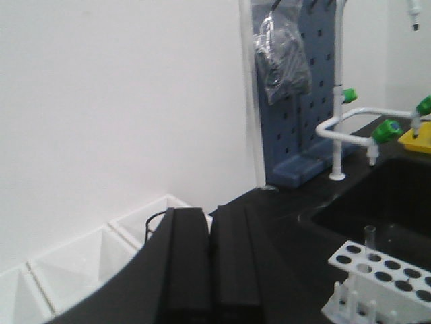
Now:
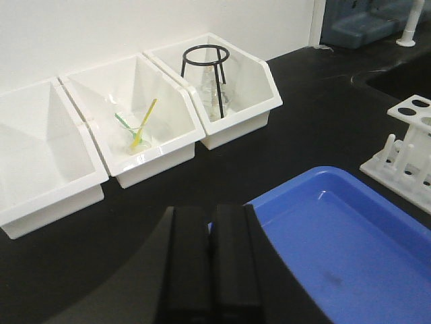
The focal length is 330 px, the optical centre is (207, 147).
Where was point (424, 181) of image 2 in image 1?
[376, 321]
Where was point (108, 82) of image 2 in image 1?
[76, 257]
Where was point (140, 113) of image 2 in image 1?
hidden
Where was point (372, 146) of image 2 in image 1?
[326, 290]
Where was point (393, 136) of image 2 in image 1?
[338, 283]
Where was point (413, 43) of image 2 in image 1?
[343, 176]
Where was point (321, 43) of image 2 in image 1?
[267, 183]
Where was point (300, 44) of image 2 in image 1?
[249, 187]
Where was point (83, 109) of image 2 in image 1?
[52, 299]
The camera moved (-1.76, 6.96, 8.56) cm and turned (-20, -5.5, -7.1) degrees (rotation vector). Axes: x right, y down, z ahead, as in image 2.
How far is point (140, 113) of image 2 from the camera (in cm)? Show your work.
Match in image 1: hidden, so can't triangulate
Estimated depth ≈ 65.3 cm
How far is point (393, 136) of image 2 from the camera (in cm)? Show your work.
Match in image 1: (338, 283)
Lens distortion: small
Corrected for the turn = (338, 283) rotated by (20, 5.5, 7.1) degrees = (353, 180)
Parallax in y = 180 - 136 = 44 px
Pixels from centre = 180 - 147 = 33 px
Depth = (focal length × move down - pixels from centre × move ahead) / parallax = (330 × 6.96 - 33 × 8.56) / 44 = (2296.8 - 282.48) / 44 = 2014.32 / 44 = 45.8 cm
